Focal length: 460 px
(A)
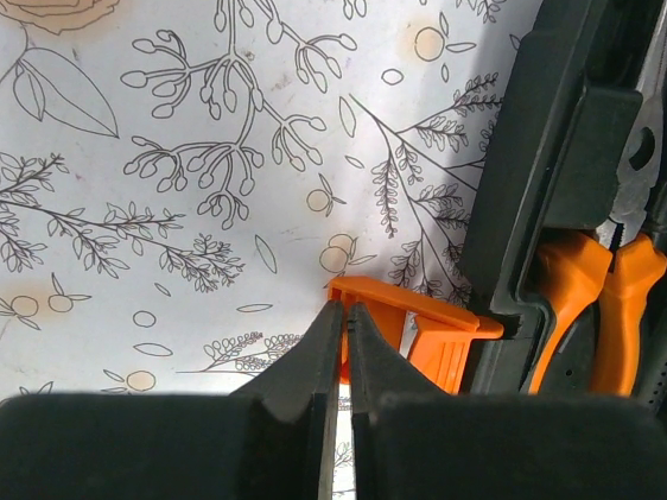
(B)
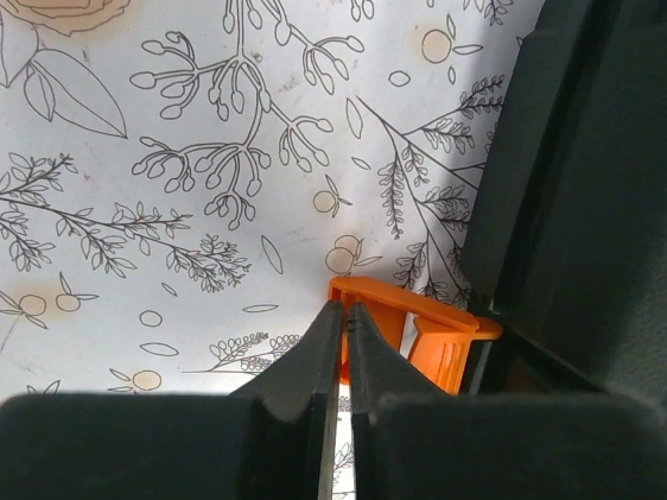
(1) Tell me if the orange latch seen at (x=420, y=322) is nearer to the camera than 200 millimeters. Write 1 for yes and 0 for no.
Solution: 1
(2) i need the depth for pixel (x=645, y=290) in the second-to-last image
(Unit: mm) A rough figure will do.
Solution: 139
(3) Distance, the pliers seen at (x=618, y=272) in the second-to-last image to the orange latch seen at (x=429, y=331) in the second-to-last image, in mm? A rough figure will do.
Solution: 67
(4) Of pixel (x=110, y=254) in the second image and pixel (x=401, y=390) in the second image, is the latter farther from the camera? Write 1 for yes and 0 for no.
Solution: 0
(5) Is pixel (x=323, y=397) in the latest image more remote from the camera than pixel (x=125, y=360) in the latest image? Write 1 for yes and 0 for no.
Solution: 0
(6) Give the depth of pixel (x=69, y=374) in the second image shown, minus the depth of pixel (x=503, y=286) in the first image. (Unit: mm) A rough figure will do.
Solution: 20
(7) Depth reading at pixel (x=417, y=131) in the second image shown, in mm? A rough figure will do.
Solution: 138
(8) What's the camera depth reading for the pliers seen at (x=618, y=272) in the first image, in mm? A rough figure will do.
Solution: 139
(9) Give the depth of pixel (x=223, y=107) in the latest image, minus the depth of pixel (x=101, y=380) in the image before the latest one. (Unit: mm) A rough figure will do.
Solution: -22
